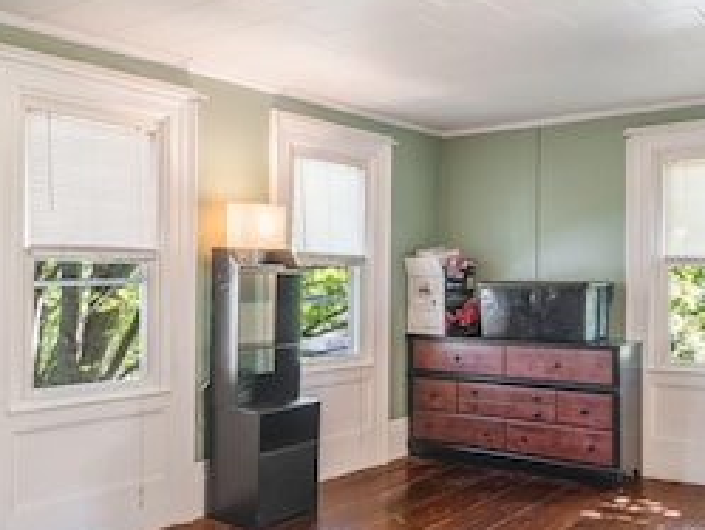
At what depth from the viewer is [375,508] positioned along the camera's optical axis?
4445 millimetres

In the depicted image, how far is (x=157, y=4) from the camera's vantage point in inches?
133

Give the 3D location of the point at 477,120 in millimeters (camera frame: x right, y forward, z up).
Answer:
(894, 5790, 1027)

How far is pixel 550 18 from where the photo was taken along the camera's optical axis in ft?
11.6

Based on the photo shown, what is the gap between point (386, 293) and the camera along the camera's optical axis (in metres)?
5.62

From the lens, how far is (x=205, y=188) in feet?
14.4

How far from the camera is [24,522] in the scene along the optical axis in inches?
139

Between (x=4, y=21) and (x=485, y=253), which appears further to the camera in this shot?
(x=485, y=253)

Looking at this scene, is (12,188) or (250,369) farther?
(250,369)

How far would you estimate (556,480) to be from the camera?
5.14m

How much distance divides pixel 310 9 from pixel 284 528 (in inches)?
99.7

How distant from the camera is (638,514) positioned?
4.37 m

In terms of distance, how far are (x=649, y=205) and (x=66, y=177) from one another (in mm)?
3598

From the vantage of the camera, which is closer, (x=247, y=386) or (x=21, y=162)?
(x=21, y=162)

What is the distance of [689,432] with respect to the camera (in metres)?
5.06

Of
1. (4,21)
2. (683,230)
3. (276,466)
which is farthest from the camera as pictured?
(683,230)

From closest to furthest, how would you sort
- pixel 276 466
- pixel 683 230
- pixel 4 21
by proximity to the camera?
1. pixel 4 21
2. pixel 276 466
3. pixel 683 230

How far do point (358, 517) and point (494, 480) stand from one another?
1.21 meters

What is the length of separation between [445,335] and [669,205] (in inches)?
67.7

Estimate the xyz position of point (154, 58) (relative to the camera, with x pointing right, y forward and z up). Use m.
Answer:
(-1.00, 4.09, 1.04)

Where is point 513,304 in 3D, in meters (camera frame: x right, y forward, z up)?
(1.10, 5.46, -0.28)

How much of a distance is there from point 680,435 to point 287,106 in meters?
3.24

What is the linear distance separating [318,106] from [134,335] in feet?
6.40
